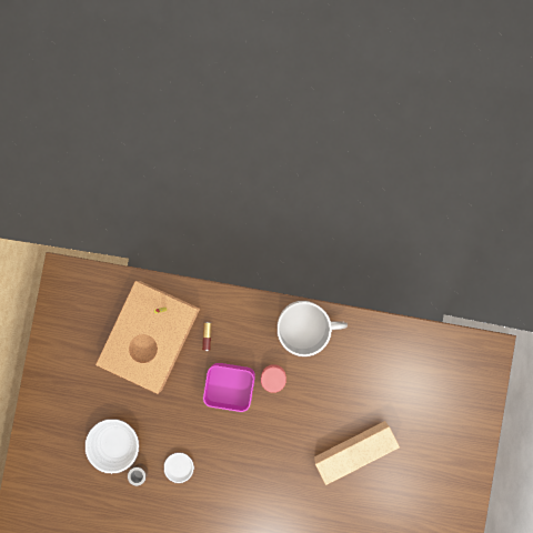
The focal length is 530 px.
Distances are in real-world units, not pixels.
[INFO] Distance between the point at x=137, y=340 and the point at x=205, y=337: 12.7 centimetres
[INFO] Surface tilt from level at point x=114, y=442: 0°
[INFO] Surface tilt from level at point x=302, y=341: 0°
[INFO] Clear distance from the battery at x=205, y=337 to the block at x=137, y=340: 1.8 centimetres
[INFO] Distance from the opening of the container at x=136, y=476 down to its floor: 2.1 centimetres
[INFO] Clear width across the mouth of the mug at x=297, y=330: 8.5 centimetres
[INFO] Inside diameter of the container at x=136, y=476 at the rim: 2.3 centimetres
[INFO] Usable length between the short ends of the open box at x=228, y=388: 8.0 centimetres
